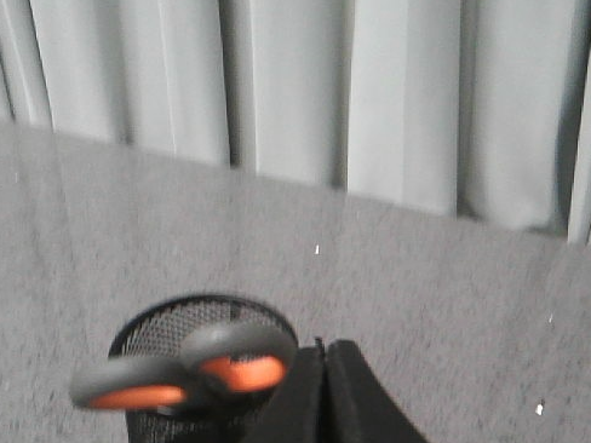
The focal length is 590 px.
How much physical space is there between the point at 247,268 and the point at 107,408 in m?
0.335

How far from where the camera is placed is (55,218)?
24.26 inches

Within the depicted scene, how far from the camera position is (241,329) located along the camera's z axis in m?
0.214

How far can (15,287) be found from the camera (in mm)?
504

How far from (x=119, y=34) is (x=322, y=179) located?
31.9 cm

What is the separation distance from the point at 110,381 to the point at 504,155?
54.5 cm

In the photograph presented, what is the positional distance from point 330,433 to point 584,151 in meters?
0.572

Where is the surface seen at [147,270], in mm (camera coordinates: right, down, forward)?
(-131, 44, 533)

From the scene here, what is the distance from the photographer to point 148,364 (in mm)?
209

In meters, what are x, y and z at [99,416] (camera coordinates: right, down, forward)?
(-0.122, 0.123, 0.380)

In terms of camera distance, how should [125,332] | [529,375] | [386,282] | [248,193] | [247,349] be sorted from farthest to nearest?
[248,193] → [386,282] → [529,375] → [125,332] → [247,349]

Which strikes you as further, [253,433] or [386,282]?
[386,282]

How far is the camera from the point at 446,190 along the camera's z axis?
661 mm

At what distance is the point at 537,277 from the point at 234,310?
32.8cm

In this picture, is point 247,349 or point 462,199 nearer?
point 247,349

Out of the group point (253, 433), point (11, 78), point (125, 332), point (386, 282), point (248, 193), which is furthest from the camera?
point (11, 78)

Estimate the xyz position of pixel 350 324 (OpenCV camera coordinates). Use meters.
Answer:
(0.044, 0.083, 0.470)

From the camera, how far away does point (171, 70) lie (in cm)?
71.0

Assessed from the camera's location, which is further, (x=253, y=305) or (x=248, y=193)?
(x=248, y=193)

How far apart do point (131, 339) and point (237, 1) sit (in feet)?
1.574

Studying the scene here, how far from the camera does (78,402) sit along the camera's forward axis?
20.6 cm

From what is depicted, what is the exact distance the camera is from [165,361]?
0.214 metres

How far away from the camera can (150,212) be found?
634 millimetres
